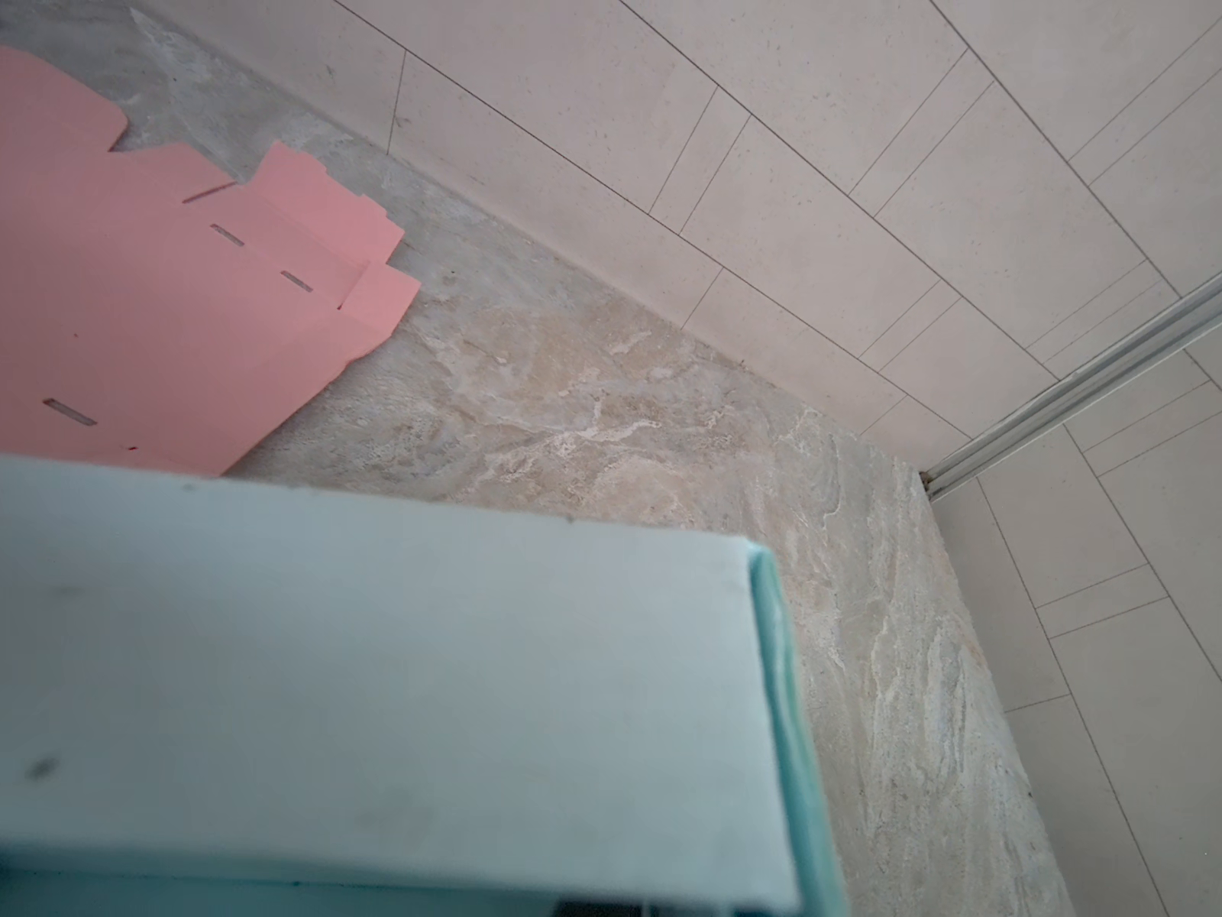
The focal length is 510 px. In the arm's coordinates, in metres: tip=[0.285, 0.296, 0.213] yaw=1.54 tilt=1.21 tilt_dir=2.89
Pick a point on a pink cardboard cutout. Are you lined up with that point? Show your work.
Pink cardboard cutout: at (174, 297)
Going straight down, the gripper lands at: (440, 883)
Error right in the image ~ -0.214 m
Error up in the image ~ 0.250 m
Image right, in the arm's axes = (cos(yaw), sin(yaw)) = (cos(1.54), sin(1.54)) = (0.031, 1.000)
Image up, in the arm's axes = (-sin(yaw), cos(yaw)) = (-1.000, 0.031)
Move = error right * image right + error up * image up = -0.214 * (0.031, 1.000) + 0.250 * (-1.000, 0.031) = (-0.257, -0.206) m
New position = tip + move = (0.285, 0.296) + (-0.257, -0.206) = (0.028, 0.090) m
Length of the move = sqrt((-0.257)**2 + (-0.206)**2) = 0.329 m
Lined up (within 0.02 m)? 0.329 >= 0.02, so no
